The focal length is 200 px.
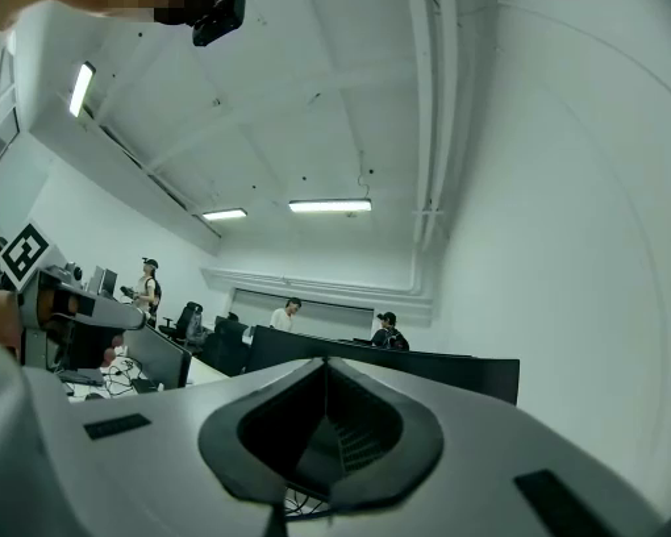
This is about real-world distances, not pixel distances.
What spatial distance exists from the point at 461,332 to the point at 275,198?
140.99 inches

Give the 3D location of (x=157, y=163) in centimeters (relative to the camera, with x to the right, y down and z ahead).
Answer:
(-345.4, -204.2, 277.5)

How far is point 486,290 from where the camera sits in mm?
1323

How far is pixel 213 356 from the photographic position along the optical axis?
143.4 cm

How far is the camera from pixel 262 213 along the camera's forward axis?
162.27 inches

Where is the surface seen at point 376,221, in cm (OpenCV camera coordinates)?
(76.7, -85.9, 358.4)

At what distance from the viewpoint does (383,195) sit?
9.843ft

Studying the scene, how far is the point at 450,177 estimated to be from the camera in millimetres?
2144

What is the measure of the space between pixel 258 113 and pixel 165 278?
4.202 metres

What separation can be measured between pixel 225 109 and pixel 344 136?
1.578m

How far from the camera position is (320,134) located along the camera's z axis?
7.288ft

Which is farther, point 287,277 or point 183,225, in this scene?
point 183,225

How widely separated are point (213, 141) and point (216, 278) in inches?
142.55

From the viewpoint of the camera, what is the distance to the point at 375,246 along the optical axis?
3.702 m

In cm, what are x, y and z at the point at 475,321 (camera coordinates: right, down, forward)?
(118.0, 44.9, 146.7)

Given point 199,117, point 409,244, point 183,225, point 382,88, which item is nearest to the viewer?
point 382,88

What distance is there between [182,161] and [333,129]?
2.953 meters

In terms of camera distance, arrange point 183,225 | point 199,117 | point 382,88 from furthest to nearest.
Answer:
1. point 183,225
2. point 199,117
3. point 382,88

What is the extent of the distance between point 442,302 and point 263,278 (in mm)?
3401

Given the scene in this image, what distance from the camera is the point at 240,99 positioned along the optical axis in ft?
5.863

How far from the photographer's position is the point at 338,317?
3.876m

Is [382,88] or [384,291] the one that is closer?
[382,88]
